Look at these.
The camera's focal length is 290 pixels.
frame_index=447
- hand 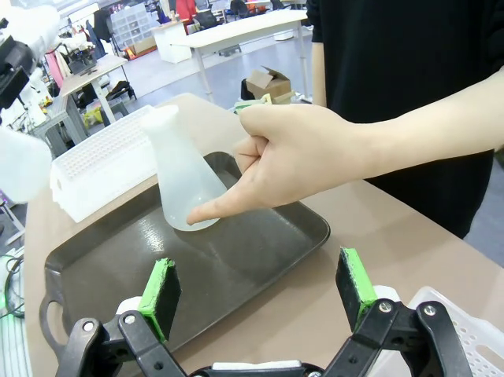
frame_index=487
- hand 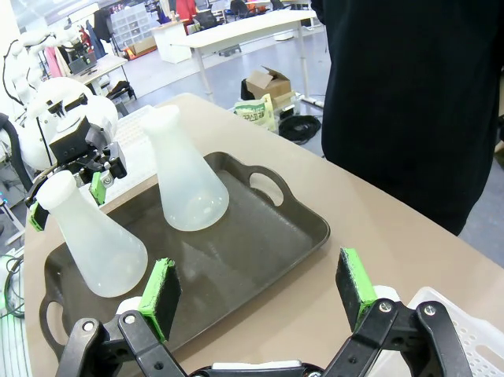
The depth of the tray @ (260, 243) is 37.3 cm.
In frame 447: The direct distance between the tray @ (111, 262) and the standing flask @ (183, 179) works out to 18.3 cm.
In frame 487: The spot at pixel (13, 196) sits 233.2 cm from the camera.
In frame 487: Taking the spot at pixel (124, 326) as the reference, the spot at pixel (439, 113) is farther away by 23.7 cm.
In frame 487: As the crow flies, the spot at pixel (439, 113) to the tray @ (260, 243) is 30.9 cm.
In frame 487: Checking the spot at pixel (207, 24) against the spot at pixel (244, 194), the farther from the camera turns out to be the spot at pixel (207, 24).
